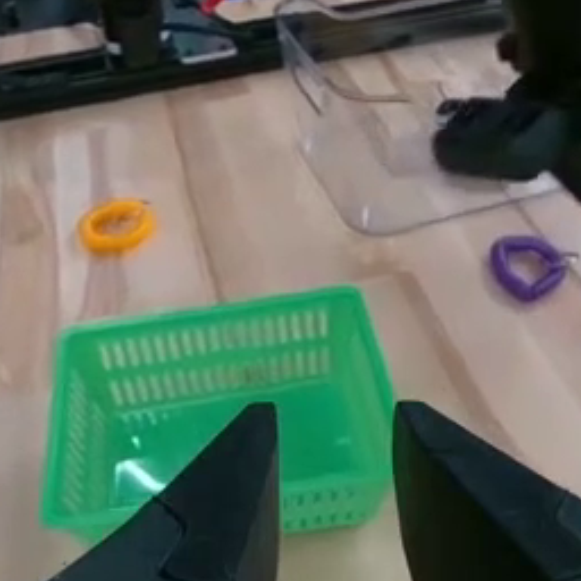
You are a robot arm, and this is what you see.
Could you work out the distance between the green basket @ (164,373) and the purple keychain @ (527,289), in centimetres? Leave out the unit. 21.9
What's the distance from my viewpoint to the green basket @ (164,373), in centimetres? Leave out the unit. 38.7
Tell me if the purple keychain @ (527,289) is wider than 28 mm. yes
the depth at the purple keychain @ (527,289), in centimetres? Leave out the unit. 43.9
